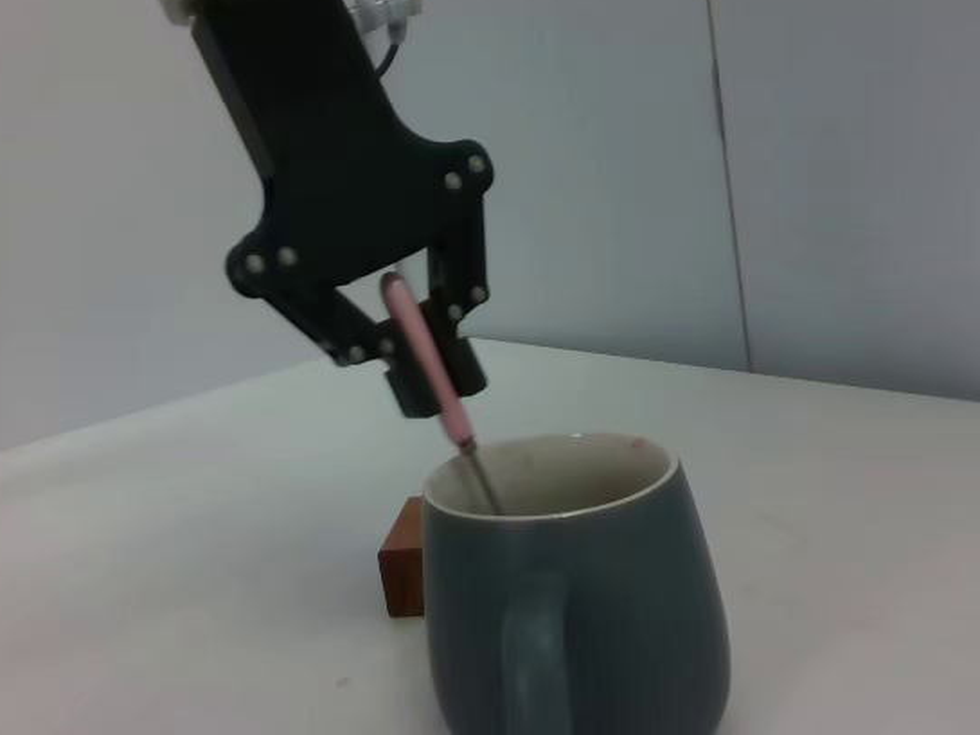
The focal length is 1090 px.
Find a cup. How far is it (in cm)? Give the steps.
Pixel: (574, 613)
Opposite edges: (425, 584), (716, 584)
Size in pixels = 716 − 425 = 291 px
Actual size ≈ 8.7 cm
Depth = focal length × actual size ÷ size in pixels = 1090 × 8.7 ÷ 291 = 32.6 cm
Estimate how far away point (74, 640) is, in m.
0.488
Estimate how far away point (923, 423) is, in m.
0.597
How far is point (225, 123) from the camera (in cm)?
93.5
